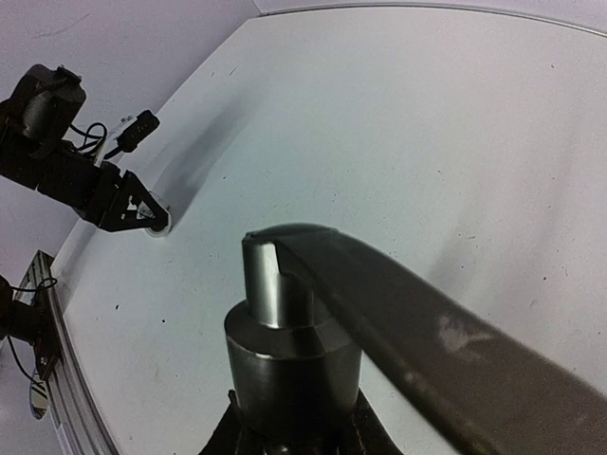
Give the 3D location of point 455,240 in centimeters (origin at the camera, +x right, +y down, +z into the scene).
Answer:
(11.8, 0.9, 22.3)

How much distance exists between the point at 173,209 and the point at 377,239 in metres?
0.273

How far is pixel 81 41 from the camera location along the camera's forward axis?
1.472 ft

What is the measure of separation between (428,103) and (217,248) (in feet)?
0.858

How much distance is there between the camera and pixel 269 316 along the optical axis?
0.066 m

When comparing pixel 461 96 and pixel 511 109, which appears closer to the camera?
pixel 511 109

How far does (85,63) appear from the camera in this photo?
474 millimetres

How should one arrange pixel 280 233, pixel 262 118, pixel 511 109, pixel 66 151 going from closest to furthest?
pixel 280 233, pixel 511 109, pixel 66 151, pixel 262 118

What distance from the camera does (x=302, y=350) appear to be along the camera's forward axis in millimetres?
63

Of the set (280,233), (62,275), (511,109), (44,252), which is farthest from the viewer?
(44,252)

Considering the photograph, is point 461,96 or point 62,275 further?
point 62,275

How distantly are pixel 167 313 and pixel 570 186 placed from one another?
396 mm

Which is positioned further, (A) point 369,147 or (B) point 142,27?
(B) point 142,27

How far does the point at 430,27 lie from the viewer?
352mm

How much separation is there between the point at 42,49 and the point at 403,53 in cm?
60.4

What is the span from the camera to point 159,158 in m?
0.492

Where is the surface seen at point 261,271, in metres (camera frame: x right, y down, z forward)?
(-0.007, 0.008, 0.063)

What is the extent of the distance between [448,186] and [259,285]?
22.9 centimetres

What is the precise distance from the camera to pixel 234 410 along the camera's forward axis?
0.076 metres

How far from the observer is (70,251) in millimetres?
517

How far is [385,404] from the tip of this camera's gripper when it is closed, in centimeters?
13.2

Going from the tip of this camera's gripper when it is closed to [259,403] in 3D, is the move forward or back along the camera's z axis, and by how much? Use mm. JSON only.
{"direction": "back", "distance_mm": 26}

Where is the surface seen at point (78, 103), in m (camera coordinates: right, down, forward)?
(-0.200, -0.114, 0.239)

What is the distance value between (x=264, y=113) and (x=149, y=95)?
0.338 m

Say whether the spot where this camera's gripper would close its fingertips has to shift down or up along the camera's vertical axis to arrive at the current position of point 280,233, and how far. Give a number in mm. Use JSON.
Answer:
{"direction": "up", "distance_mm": 50}

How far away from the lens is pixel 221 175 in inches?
15.25

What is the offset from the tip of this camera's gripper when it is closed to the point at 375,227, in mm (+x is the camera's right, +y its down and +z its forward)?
(61, -52, 167)
